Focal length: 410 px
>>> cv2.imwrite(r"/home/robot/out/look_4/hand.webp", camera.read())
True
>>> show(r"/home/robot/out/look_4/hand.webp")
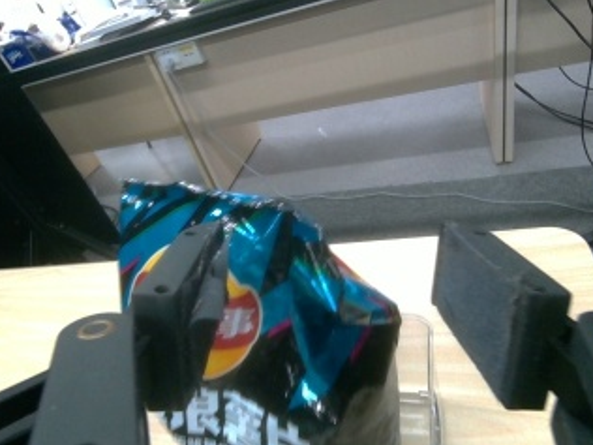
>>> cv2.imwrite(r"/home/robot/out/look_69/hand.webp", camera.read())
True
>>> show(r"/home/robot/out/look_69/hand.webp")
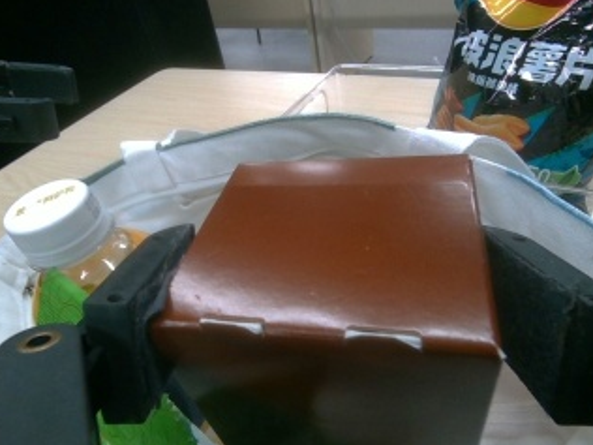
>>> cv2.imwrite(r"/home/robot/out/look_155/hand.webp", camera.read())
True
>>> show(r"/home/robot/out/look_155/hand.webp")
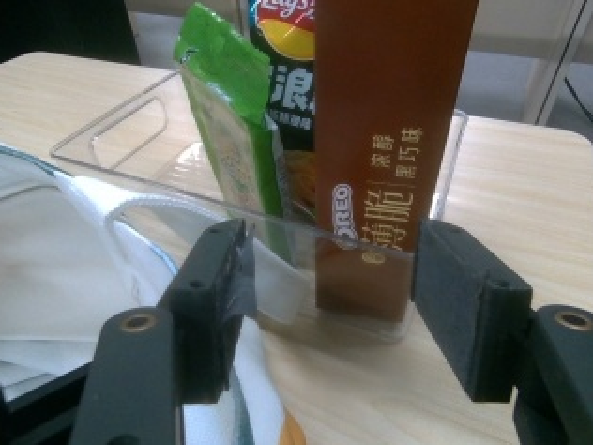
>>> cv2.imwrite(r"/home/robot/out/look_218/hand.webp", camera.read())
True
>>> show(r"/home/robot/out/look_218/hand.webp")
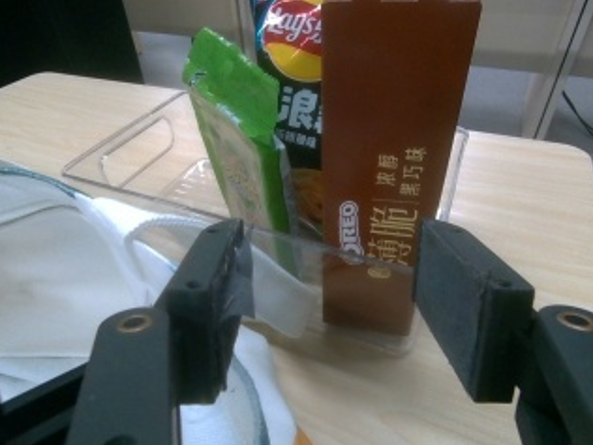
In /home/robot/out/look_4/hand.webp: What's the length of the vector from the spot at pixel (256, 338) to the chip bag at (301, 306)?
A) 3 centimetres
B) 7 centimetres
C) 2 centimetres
A
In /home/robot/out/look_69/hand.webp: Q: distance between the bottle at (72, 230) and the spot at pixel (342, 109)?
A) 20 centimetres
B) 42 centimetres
B
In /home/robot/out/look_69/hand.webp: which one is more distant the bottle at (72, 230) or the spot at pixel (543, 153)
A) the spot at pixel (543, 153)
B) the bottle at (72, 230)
A
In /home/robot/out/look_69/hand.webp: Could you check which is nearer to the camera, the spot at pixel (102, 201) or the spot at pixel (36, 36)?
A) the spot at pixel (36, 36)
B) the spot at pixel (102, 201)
B
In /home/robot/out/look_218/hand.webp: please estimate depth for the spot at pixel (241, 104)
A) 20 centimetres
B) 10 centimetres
A
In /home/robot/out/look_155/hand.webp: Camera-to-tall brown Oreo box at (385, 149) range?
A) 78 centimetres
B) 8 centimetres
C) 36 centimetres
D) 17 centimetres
D
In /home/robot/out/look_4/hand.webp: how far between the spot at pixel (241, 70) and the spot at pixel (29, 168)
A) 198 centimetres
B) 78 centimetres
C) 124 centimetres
B
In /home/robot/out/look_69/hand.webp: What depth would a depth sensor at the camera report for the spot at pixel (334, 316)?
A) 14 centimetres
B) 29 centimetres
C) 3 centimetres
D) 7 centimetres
D
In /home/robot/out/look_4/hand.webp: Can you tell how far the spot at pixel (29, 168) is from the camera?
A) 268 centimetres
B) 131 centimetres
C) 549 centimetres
B
